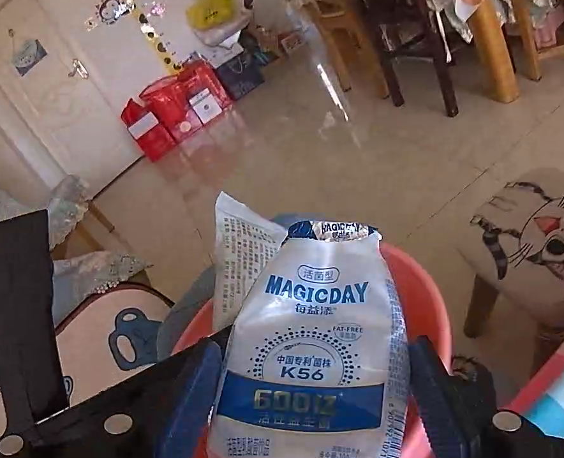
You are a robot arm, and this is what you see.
> Straight-line distance, the cat cushion at (x=539, y=238) to the point at (x=469, y=39)?
Somewhere around 96 centimeters.
> which is deeper the point at (x=469, y=39) or the cat cushion at (x=539, y=238)
The point at (x=469, y=39) sits farther back.
> Can you tell how far the point at (x=318, y=110) is from the camera?
Roughly 197 centimeters from the viewpoint.
> I'd like to know which is nearer the camera: the point at (x=288, y=13) or the point at (x=28, y=104).
The point at (x=28, y=104) is closer.
> Which object has the greater depth, the point at (x=68, y=82) or the point at (x=115, y=180)?
The farther one is the point at (x=115, y=180).
